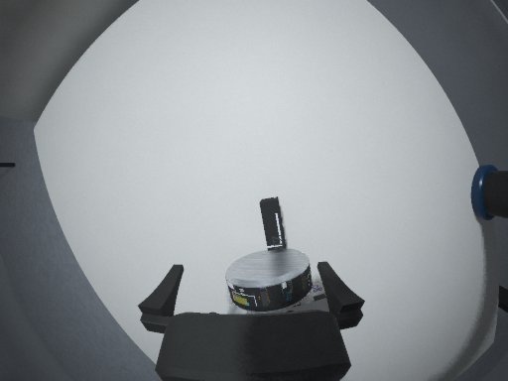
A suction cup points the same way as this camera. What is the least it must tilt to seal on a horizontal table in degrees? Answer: 7
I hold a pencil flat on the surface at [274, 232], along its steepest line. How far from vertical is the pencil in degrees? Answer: 90
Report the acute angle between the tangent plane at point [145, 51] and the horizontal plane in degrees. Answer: 0
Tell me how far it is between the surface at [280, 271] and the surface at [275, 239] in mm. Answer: 41
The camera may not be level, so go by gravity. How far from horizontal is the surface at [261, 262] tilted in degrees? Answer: 90
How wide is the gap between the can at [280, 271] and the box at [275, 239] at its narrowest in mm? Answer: 8
